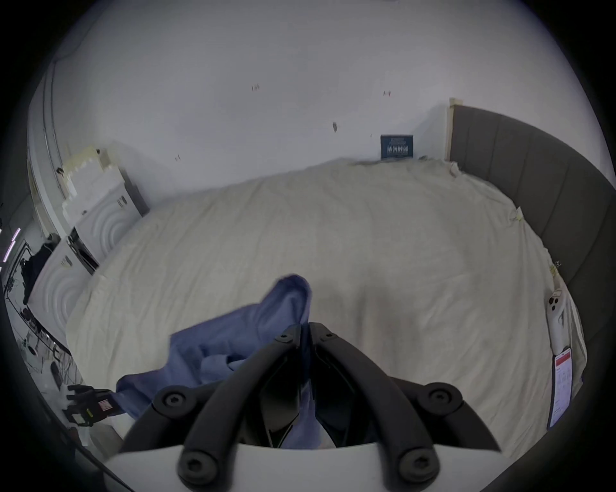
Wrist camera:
Q1. how far away is the surface at (323, 260) from the camera in this shot
(Unit: cm) Tell me briefly.
A1. Close to 36.6 centimeters.

Q2. How far into the scene is the surface at (339, 302), counting from the camera? (Unit: cm) Tell me briefly.
A2. Approximately 29.4 centimeters.

Q3. The surface at (449, 233) or the surface at (212, 160), which one's closer? Tell me briefly.
A3. I'd say the surface at (449, 233).

